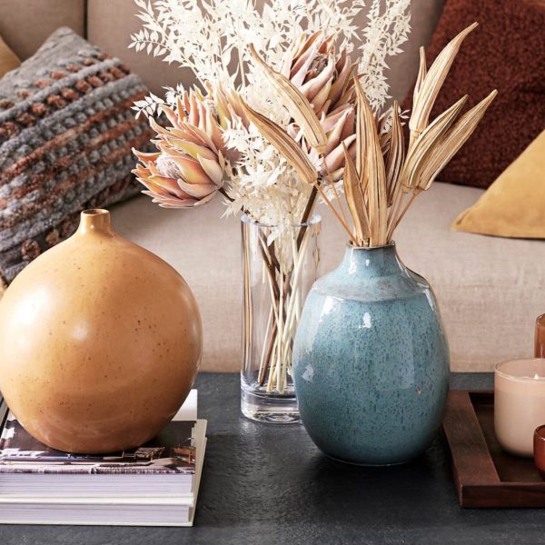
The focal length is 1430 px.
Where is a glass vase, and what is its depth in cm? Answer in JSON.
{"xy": [273, 313], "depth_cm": 165.5}
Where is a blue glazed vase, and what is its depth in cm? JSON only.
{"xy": [371, 360], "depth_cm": 147.8}
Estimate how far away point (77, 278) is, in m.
1.436
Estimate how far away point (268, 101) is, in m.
1.566
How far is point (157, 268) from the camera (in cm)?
148.0
